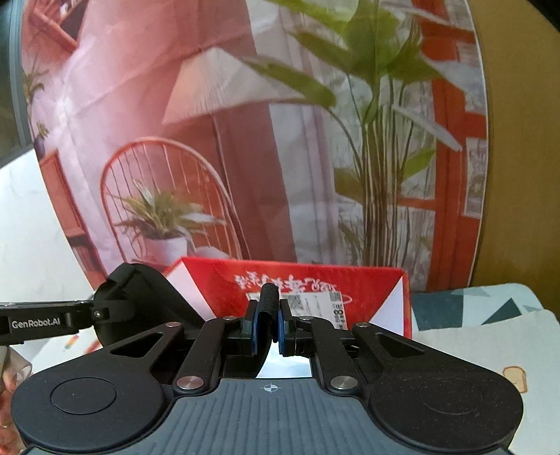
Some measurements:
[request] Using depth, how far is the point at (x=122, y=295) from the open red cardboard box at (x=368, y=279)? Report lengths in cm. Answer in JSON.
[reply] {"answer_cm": 24.7}
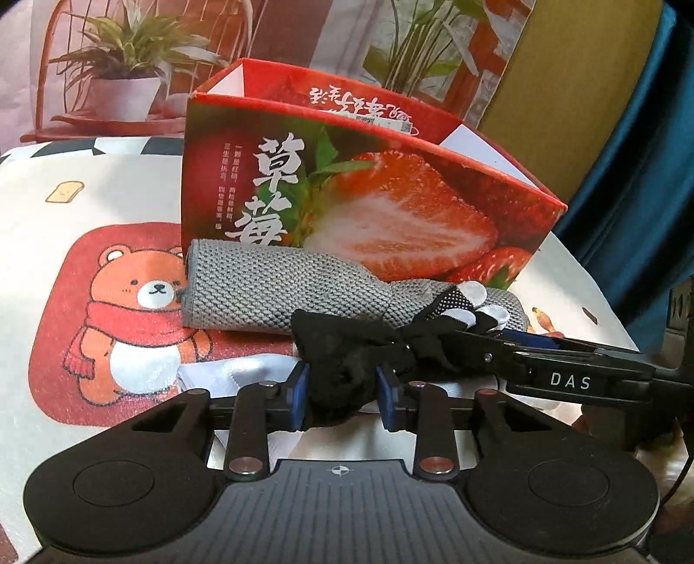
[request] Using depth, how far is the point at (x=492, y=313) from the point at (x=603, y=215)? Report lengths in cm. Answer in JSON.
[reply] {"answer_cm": 61.5}
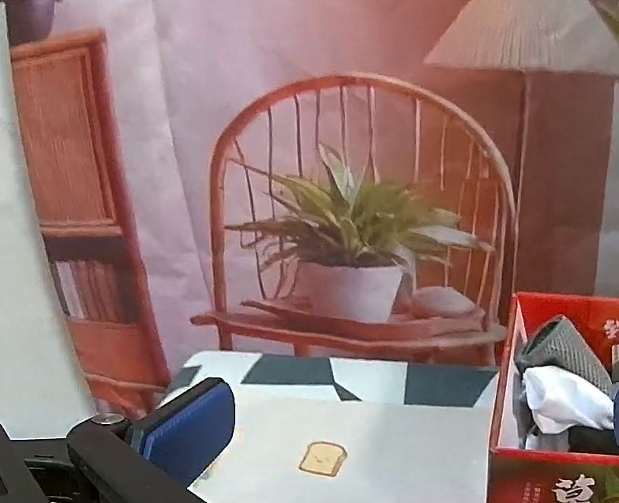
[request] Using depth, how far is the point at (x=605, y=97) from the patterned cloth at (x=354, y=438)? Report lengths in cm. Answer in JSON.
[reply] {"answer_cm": 47.6}
